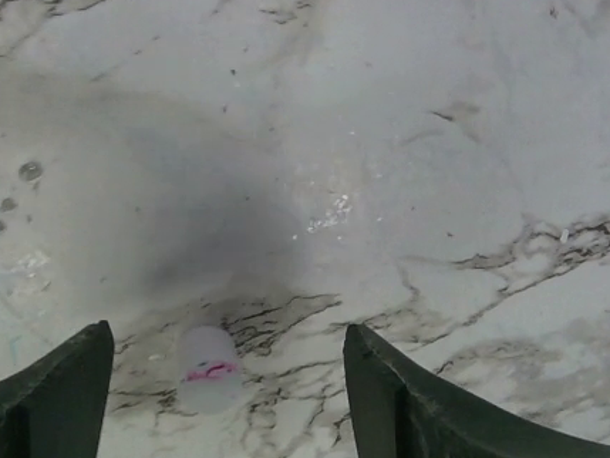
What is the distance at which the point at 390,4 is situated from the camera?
159 millimetres

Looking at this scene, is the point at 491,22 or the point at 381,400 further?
the point at 491,22

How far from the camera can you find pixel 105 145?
5.99 inches

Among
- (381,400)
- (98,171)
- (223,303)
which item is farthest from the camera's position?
(223,303)

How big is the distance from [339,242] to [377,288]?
0.072 ft

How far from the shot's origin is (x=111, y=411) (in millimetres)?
179

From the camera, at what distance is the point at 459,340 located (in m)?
0.202

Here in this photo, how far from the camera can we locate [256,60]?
6.10 inches

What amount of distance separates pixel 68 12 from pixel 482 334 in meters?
0.167

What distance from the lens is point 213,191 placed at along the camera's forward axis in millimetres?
164

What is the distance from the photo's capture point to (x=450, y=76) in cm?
16.9

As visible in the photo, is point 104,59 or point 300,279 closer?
point 104,59

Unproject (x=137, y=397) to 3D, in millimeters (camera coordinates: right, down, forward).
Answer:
(-56, 57, 180)

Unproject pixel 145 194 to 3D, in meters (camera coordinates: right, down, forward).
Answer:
(-0.046, -0.010, 0.159)

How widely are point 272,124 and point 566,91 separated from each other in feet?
0.299

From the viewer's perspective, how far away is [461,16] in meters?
0.165

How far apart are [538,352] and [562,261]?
36 millimetres

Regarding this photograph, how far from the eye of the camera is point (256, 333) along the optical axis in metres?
0.182

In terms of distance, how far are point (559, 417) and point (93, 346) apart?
187 mm

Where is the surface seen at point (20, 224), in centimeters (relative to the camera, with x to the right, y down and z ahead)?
(-8.2, -0.2, 15.3)

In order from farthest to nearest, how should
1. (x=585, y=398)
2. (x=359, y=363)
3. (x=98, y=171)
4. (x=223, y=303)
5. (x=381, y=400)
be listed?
1. (x=585, y=398)
2. (x=223, y=303)
3. (x=98, y=171)
4. (x=359, y=363)
5. (x=381, y=400)

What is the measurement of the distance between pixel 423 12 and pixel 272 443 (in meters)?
0.149

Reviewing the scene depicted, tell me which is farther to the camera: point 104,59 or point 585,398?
point 585,398
